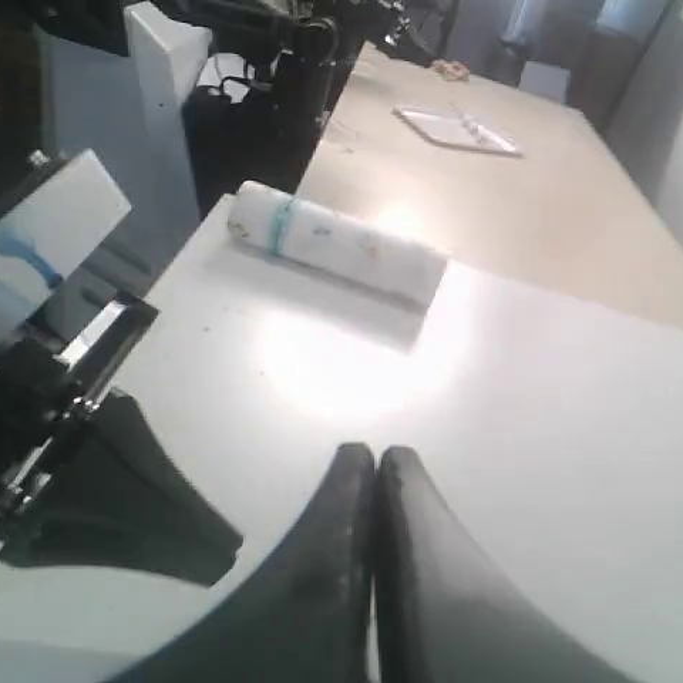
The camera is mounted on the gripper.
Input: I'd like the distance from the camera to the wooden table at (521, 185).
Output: 1337 millimetres
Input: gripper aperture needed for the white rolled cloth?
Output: 66 millimetres
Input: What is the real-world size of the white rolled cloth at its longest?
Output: 238 millimetres
